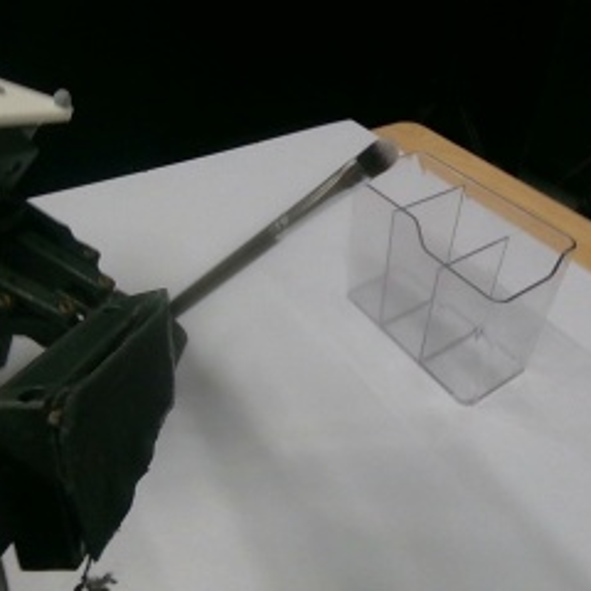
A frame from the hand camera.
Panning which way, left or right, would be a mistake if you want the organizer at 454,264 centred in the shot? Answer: left
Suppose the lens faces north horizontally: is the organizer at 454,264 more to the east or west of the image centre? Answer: east
